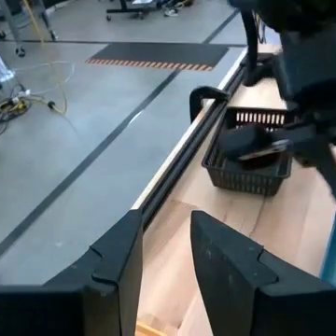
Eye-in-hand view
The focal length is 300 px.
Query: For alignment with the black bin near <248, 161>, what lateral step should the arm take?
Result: Right: 9.5 centimetres
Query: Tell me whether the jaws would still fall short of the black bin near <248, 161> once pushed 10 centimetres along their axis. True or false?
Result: True
